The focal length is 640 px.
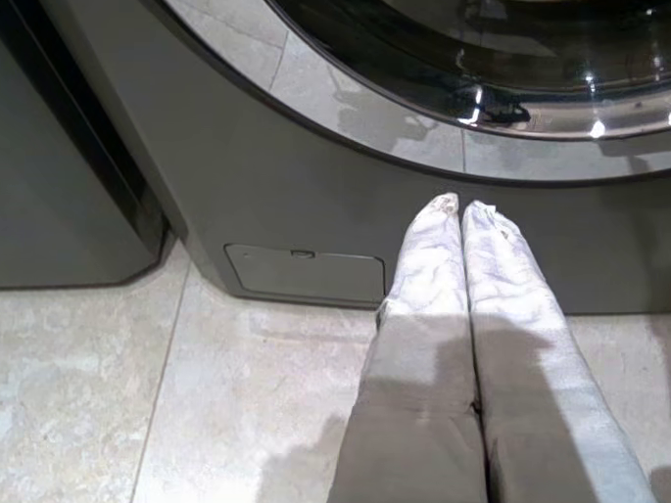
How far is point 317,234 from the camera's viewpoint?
60.3 centimetres

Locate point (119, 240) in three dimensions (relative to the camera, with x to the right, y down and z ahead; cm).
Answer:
(-22.9, -1.3, 71.9)

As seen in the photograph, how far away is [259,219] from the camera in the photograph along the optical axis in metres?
0.595

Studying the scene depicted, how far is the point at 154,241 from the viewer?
0.771 m

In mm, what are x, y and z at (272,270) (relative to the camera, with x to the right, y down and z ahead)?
(-64, 19, 687)

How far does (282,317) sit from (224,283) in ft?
0.265

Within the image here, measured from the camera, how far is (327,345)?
2.469 feet

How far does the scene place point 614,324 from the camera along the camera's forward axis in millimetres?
731

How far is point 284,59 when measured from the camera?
391 millimetres

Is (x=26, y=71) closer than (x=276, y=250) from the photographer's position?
Yes

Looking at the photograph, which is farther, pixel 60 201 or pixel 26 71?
pixel 60 201

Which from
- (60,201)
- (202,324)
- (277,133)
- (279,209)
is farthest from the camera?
(202,324)

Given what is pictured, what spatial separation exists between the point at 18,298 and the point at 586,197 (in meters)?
0.654

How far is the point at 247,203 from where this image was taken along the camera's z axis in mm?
572

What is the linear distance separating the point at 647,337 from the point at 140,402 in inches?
22.90

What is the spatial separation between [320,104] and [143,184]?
350 millimetres

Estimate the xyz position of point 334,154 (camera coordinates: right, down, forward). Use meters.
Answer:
(0.000, -0.073, 0.486)

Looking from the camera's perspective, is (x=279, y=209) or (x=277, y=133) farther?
(x=279, y=209)

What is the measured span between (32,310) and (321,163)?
472mm

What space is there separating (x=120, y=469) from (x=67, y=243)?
244mm

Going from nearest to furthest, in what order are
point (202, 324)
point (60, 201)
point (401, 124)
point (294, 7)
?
point (294, 7) < point (401, 124) < point (60, 201) < point (202, 324)

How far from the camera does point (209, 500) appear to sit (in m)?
0.680

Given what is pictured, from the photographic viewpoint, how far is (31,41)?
501 millimetres
